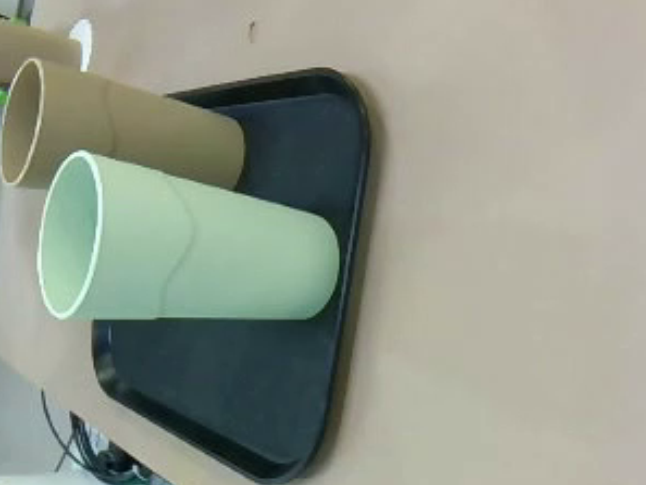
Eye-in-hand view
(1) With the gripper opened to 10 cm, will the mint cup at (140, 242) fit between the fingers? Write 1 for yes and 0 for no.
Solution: 1
